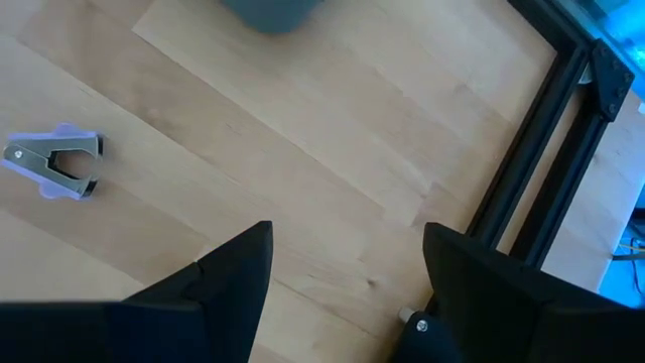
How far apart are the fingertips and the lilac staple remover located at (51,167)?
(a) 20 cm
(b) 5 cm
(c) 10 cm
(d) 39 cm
a

